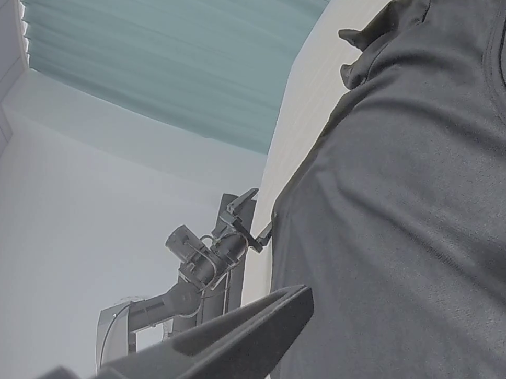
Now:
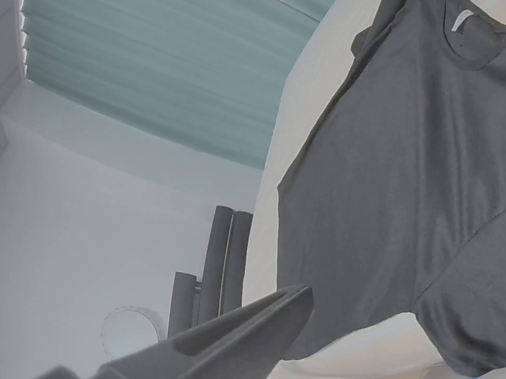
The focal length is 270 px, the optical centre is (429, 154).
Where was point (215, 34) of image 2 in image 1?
[219, 16]
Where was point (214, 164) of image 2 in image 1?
[220, 149]
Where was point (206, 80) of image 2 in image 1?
[210, 64]
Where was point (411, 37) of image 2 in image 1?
[439, 27]
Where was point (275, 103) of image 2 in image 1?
[283, 88]
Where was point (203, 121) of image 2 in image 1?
[208, 106]
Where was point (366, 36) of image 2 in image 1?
[376, 23]
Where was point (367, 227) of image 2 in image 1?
[371, 319]
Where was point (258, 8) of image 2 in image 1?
out of view
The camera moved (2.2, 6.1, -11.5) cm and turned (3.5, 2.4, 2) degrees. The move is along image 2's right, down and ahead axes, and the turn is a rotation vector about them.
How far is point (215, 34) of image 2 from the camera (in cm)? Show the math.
Match in image 1: (219, 16)
Lens distortion: too large to triangulate
Depth ≈ 145.5 cm
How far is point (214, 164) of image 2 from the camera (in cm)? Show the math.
Match in image 1: (220, 149)
Lens distortion: too large to triangulate
Depth ≈ 218.3 cm
